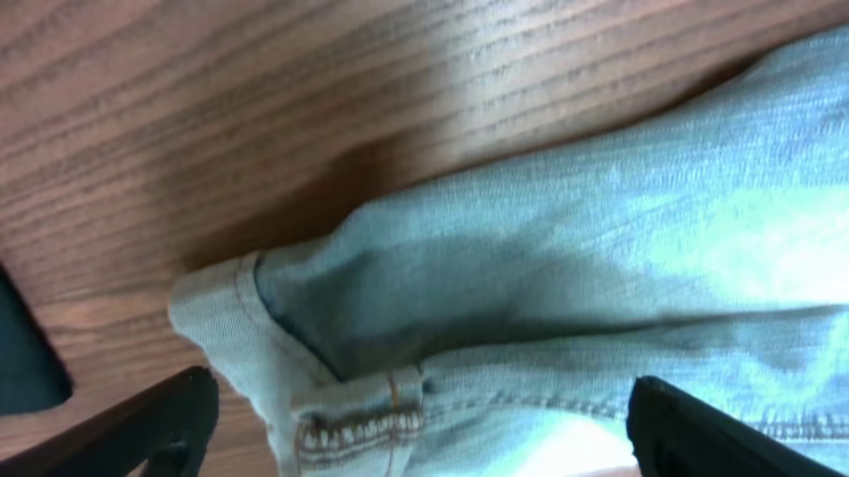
the black garment located at (x=33, y=376) horizontal side vs hand = left
axial distance tip to the black garment located at (x=33, y=376) (centimeters) = 4.8
